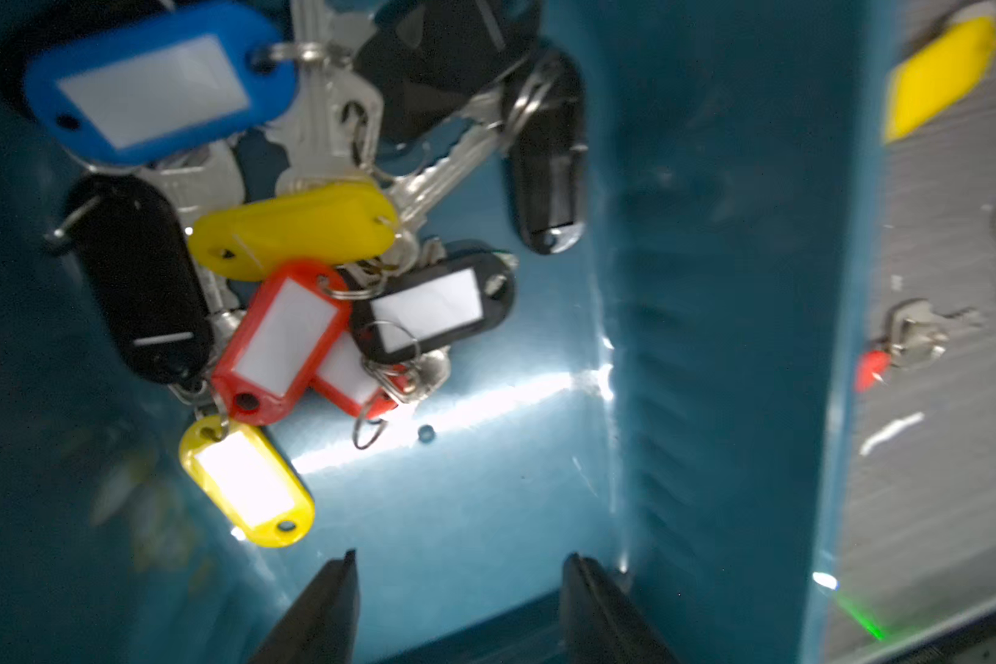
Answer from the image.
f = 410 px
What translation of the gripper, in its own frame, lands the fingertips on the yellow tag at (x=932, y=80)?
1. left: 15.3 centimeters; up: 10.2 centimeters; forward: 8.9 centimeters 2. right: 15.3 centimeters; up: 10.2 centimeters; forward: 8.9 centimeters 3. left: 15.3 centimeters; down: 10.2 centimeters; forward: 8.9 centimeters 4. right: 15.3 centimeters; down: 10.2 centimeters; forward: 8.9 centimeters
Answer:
2
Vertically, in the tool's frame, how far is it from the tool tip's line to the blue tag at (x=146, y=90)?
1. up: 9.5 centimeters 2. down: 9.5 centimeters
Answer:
1
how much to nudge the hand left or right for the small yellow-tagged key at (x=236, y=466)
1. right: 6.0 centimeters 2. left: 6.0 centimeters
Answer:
2
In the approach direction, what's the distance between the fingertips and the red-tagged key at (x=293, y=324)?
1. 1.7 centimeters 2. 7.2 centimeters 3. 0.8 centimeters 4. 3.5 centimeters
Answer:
4
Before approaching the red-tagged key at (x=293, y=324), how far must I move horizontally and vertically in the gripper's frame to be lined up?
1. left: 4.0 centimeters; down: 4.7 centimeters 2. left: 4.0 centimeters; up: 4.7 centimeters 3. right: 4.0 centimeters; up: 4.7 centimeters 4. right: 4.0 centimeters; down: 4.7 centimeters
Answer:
2
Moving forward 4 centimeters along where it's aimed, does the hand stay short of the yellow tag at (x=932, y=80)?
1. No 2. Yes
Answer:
2
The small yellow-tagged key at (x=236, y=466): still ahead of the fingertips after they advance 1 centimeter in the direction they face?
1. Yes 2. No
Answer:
1
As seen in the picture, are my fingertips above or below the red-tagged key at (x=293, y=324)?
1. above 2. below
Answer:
2
